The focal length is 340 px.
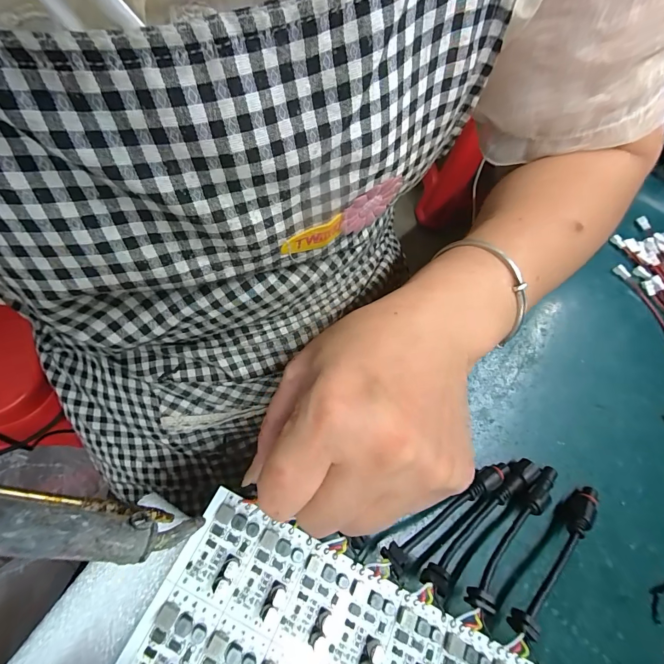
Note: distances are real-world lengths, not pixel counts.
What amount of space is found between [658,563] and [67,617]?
1.000ft

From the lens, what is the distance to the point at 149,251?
0.147m

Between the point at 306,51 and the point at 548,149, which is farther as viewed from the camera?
the point at 548,149

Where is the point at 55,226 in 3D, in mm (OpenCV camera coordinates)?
(-103, -39, 127)

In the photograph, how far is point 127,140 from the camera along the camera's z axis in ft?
0.381

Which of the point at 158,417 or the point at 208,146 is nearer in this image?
the point at 208,146

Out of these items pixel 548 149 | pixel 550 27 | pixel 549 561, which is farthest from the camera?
pixel 548 149

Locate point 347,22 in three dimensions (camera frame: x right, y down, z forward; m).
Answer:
(0.005, -0.104, 0.115)

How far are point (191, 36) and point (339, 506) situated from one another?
0.530 feet

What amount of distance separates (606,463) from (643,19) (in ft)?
0.796

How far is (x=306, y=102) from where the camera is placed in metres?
0.127

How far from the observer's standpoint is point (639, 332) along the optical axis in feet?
0.912

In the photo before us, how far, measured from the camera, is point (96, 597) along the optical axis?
0.468ft

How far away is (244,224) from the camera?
5.84 inches

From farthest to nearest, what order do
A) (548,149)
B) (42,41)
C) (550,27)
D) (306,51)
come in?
(548,149) → (550,27) → (306,51) → (42,41)

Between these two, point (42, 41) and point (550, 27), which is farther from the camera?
point (550, 27)

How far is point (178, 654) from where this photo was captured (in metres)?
0.137

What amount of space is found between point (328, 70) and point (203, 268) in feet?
0.316

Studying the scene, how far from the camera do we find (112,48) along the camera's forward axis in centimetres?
10.1

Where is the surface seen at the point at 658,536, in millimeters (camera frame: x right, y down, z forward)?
(197, 123, 206)

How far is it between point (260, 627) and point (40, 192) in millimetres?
191

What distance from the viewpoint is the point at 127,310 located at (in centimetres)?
18.4

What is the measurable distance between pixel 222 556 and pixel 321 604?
0.049 meters
